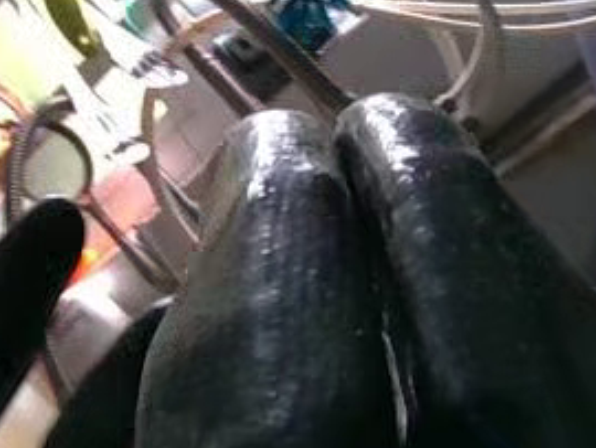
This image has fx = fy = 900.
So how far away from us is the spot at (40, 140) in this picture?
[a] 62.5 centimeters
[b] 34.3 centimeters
[a]

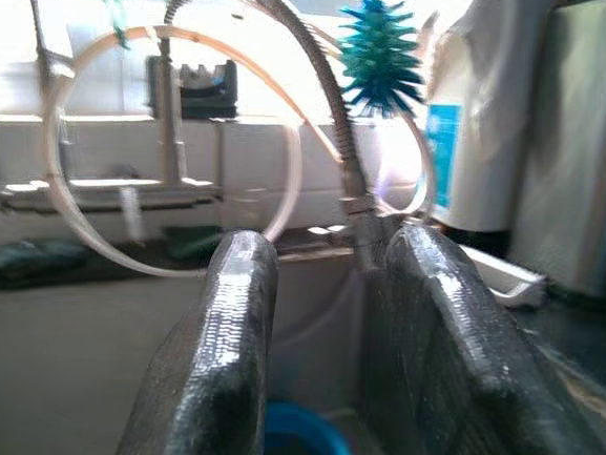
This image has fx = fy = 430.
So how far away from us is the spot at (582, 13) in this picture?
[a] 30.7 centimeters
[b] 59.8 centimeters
[a]

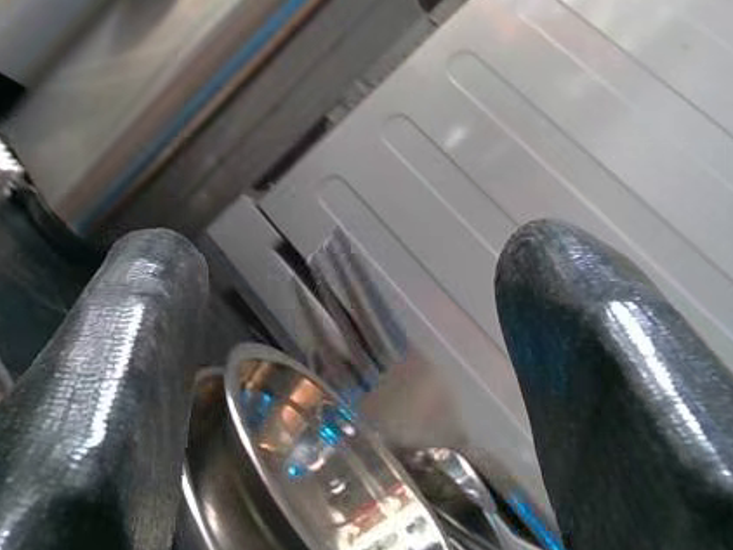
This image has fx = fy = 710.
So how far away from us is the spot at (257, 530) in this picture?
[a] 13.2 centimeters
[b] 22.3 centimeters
[b]

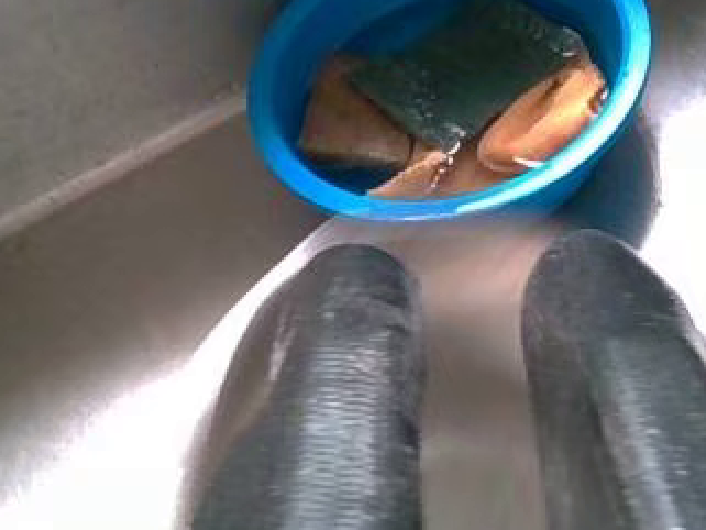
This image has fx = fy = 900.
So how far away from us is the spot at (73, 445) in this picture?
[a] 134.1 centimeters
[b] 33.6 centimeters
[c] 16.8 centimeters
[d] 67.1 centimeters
[b]

